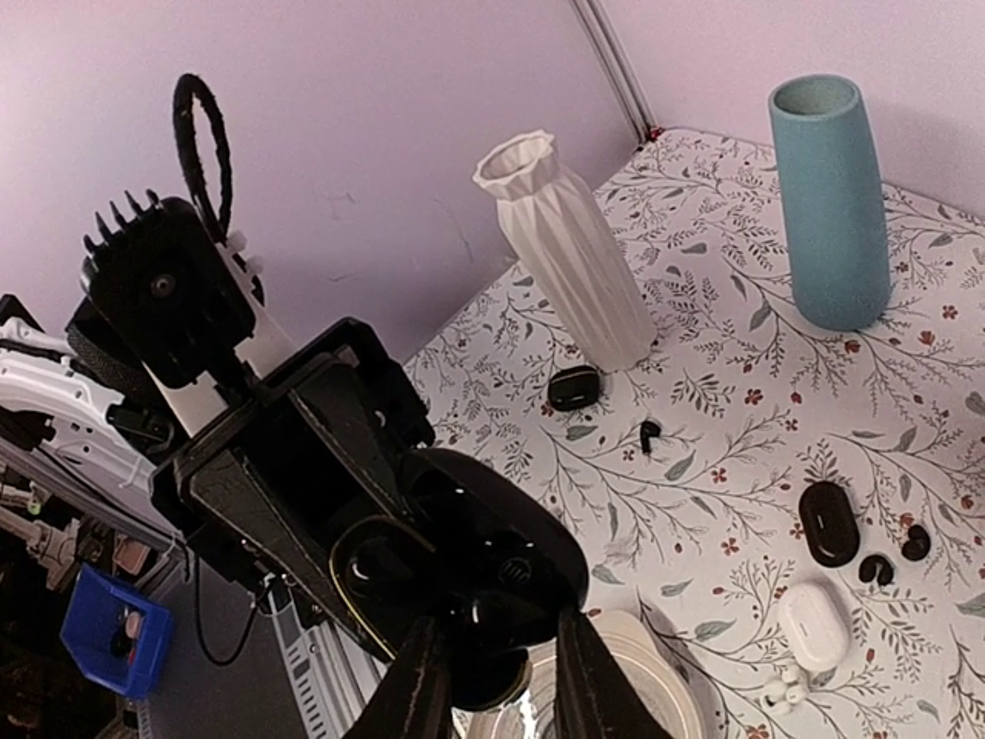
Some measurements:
In this wrist-camera shot, is the tiny black earbud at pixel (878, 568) to the right or the left of the white vase?
Right.
To steer the gripper away from the white vase, which vertical direction in the image is correct?
Down.
